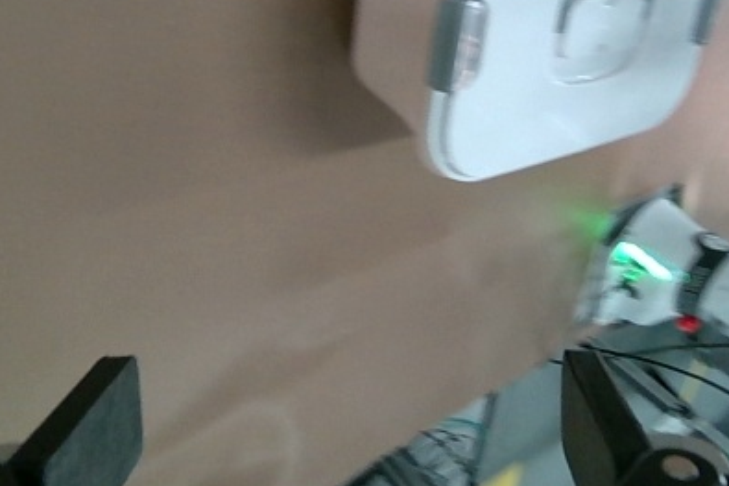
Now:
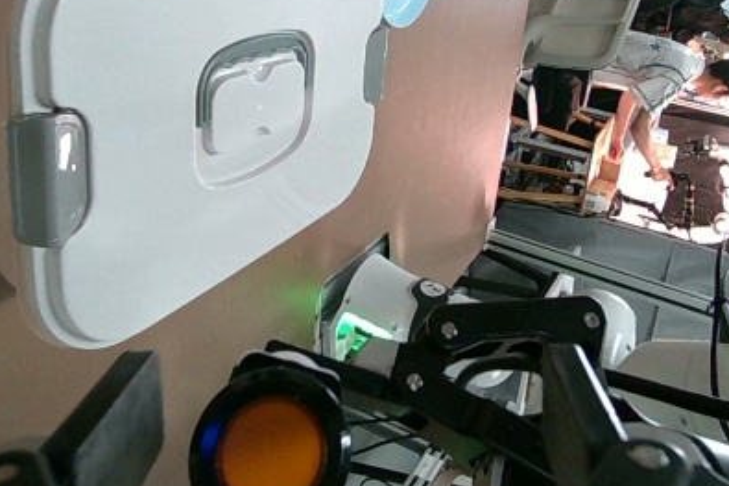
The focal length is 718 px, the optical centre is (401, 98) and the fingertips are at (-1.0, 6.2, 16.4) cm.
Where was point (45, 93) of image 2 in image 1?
out of view
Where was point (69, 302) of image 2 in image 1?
[451, 136]
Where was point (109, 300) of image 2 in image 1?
[474, 145]
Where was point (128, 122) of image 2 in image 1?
[513, 17]
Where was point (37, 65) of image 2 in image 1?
out of view
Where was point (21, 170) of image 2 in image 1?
[440, 34]
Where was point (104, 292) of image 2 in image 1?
[472, 138]
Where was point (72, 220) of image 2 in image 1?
[465, 79]
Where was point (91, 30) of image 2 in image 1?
out of view
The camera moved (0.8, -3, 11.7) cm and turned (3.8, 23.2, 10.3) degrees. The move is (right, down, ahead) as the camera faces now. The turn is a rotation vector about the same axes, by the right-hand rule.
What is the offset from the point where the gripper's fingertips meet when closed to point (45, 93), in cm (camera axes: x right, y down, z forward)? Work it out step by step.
In image 1: out of view, so can't triangulate
Depth by eye ≈ 32.1 cm
Right of the camera ≈ -16.1 cm
Down from the camera ≈ -0.2 cm
From the fingertips = (right, down, depth) − fingertips = (-16.1, -0.2, 32.1) − (-1.0, 6.2, 16.4) = (-15.1, -6.4, 15.7) cm
Is that point where the fingertips would close? no
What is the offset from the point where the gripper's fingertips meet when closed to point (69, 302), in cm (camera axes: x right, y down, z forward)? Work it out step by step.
In image 1: (451, 136)
Lens distortion: small
Corrected for the turn = (451, 136) rotated by (-3.8, -23.2, -10.3) degrees = (163, 205)
Shift in y = 205 − 302 = -97 px
Pixels from centre = 205 − 98 = 107 px
Depth = (focal length × move down − pixels from centre × move ahead) / shift = (718 × (-3) − 107 × 11.7) / (-97) = (-2154 − 1251.9) / (-97) = -3405.9 / (-97) = 35.1 cm
Right of the camera ≈ -16.4 cm
Down from the camera ≈ 10.0 cm
From the fingertips = (right, down, depth) − fingertips = (-16.4, 10.0, 35.1) − (-1.0, 6.2, 16.4) = (-15.4, 3.8, 18.7) cm
Is that point where the fingertips would close? no
